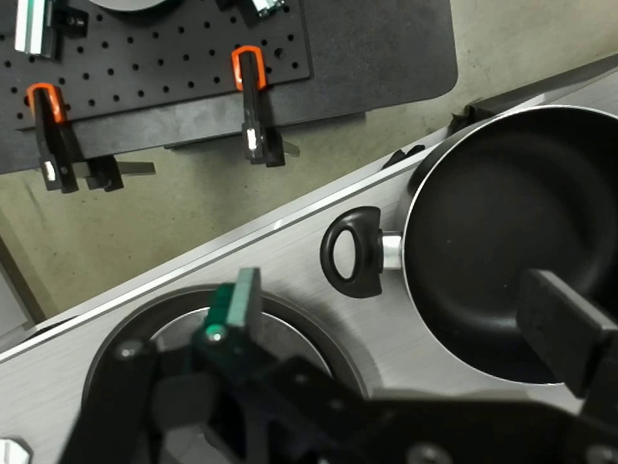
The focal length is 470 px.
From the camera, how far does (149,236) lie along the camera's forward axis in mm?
1626

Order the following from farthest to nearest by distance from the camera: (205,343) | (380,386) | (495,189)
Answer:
(380,386)
(495,189)
(205,343)

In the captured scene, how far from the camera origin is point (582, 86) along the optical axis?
0.498 m

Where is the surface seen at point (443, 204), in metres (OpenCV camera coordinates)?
(0.145, -0.030, 0.512)

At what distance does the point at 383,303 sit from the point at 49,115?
15.72 inches

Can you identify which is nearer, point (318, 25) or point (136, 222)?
point (318, 25)

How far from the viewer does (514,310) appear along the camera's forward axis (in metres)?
0.524

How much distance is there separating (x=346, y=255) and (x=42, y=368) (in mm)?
400

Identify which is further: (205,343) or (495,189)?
(495,189)

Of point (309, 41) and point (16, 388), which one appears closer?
point (309, 41)

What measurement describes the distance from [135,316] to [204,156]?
1131 millimetres

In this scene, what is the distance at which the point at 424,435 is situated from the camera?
0.080 m

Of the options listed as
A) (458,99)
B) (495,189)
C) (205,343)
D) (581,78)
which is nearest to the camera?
(205,343)

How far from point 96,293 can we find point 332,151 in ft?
3.205

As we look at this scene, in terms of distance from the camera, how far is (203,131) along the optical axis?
0.476 meters

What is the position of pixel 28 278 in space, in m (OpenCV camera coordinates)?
(-1.008, 0.165, 1.675)

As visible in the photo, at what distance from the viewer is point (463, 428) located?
0.090 meters

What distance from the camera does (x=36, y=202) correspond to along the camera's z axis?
161.9cm

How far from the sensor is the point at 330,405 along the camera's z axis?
0.282ft

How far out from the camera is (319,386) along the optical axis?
0.298 feet

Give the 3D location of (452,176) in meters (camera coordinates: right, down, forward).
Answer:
(0.153, -0.059, 0.505)

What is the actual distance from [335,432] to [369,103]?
1.387 feet

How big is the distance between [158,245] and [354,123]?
787 millimetres
